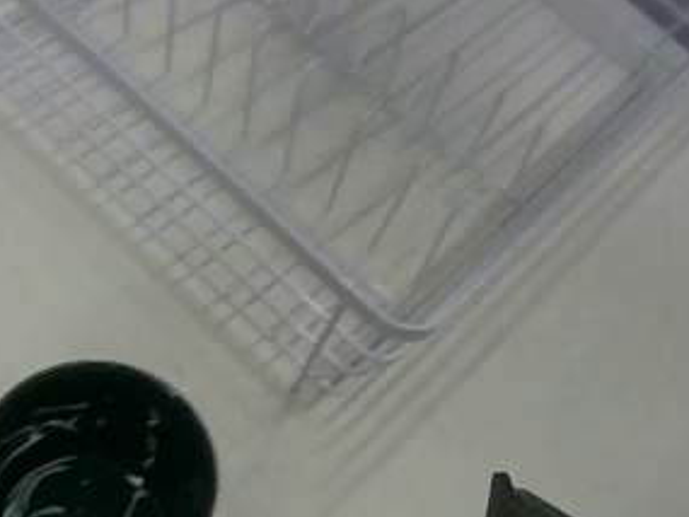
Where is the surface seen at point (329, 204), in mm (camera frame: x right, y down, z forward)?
(-9, -29, 533)

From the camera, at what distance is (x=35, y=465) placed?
1.243 feet

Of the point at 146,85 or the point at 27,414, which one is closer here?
the point at 27,414

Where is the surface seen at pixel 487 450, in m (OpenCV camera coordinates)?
(0.073, 0.099, 0.483)

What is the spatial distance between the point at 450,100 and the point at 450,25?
0.220ft

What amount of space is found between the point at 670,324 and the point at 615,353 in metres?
0.048

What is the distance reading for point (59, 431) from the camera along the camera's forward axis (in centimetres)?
37.1

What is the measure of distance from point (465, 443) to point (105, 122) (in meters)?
0.258

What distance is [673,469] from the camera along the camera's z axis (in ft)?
1.685

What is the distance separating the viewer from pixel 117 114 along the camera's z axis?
52.3 centimetres

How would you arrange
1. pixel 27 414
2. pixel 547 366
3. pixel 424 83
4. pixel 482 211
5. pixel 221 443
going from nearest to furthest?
pixel 27 414 → pixel 221 443 → pixel 547 366 → pixel 482 211 → pixel 424 83

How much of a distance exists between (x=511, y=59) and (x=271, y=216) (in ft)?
1.068

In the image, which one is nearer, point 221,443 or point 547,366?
point 221,443

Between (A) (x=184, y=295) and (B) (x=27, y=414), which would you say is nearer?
(B) (x=27, y=414)

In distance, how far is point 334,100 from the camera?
0.578 metres

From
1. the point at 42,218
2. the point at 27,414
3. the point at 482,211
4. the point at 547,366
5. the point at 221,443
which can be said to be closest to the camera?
the point at 27,414

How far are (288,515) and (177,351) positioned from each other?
9.7cm

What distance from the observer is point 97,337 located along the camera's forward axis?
0.448 metres

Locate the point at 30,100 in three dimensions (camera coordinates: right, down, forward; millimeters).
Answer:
(-169, -85, 510)

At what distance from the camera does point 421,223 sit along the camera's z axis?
550 millimetres

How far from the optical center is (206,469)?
0.342 metres

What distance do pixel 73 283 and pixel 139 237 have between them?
0.045 meters

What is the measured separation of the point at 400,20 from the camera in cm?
63.5
